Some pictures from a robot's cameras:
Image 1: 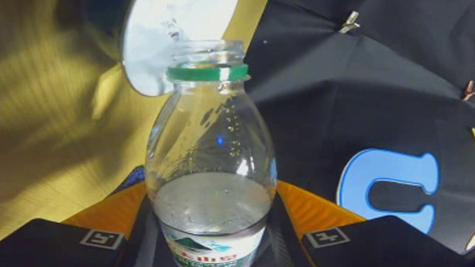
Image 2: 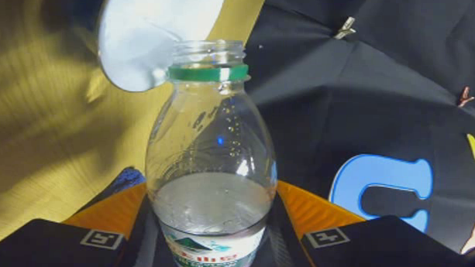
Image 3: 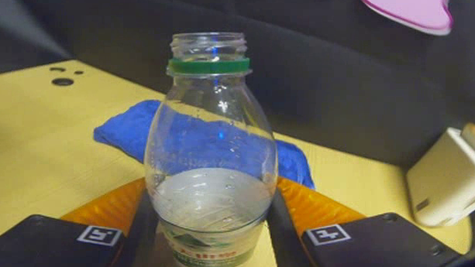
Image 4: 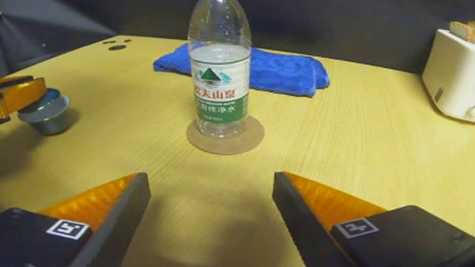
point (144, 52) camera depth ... 57 centimeters.
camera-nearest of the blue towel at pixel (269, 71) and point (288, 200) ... Point (288, 200).
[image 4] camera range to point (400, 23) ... 38 centimeters.
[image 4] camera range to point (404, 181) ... 23 centimeters.
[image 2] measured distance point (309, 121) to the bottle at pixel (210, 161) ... 46 centimeters.
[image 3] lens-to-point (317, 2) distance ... 29 centimeters.
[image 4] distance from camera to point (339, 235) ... 8 centimeters.
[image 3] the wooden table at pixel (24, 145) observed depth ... 27 centimeters.
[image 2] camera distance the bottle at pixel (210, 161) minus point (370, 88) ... -42 centimeters.
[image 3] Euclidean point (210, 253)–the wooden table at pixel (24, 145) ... 34 centimeters.
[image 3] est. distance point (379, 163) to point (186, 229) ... 44 centimeters.
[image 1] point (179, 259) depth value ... 14 centimeters.
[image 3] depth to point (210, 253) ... 12 centimeters.
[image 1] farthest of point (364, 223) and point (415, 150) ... Point (415, 150).
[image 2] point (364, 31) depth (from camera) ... 55 centimeters.
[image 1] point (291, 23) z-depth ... 59 centimeters.
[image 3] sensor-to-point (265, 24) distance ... 34 centimeters.
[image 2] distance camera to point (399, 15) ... 49 centimeters.
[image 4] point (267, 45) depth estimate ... 56 centimeters.
